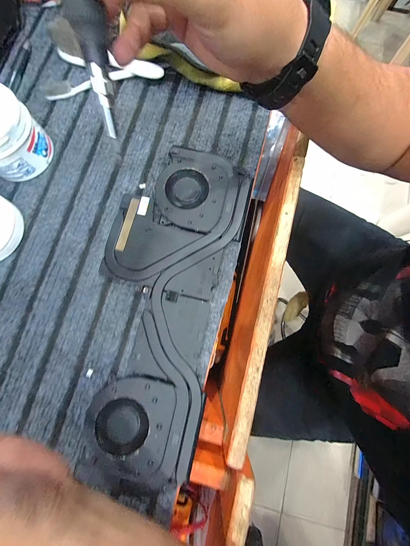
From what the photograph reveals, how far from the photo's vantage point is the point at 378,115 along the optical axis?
201 millimetres

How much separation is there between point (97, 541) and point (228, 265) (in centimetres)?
22.4

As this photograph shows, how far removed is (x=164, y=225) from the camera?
0.232 meters

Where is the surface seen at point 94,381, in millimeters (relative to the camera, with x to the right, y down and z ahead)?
(-110, 109, 210)

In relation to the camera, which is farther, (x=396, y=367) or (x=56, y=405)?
(x=396, y=367)

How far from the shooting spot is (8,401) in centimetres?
20.8

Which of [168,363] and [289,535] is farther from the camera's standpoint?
[289,535]

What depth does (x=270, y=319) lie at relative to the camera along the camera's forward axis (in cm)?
22.8

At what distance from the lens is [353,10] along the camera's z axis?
1.417 meters

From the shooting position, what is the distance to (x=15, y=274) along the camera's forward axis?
22.9 centimetres

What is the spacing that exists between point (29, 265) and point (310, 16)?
0.320 metres

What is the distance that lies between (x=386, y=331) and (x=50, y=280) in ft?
1.296

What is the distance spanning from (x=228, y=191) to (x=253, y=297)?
0.134m

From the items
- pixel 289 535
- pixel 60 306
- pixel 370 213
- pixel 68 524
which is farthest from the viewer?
pixel 370 213

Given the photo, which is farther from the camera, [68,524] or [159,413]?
[159,413]

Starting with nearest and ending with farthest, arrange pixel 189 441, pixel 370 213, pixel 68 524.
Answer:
pixel 68 524
pixel 189 441
pixel 370 213

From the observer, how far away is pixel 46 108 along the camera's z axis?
26.4cm

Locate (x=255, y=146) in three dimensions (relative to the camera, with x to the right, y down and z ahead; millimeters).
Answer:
(62, -155, 258)

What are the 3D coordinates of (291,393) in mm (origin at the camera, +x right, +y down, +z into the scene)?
(172, 240, 419)

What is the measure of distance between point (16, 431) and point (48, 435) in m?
0.031

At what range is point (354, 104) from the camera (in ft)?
0.626

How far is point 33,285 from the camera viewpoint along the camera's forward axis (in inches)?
8.94

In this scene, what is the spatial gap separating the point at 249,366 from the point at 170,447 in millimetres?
104
